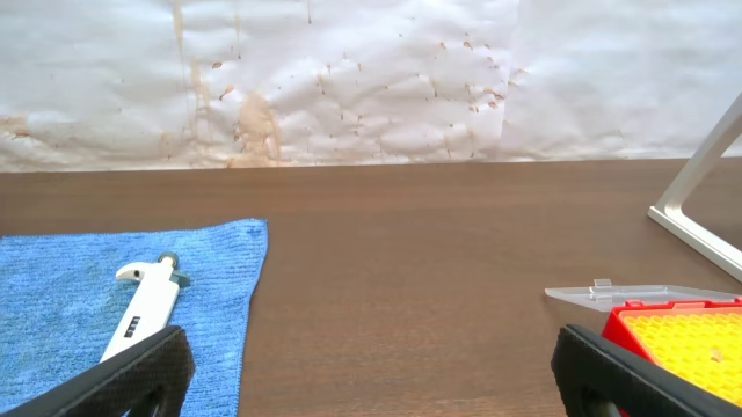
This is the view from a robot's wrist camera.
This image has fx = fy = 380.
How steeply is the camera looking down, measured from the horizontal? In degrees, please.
30
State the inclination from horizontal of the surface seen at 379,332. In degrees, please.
0
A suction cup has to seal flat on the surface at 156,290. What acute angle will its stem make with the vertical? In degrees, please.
14
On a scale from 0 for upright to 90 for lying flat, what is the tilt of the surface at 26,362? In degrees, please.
89
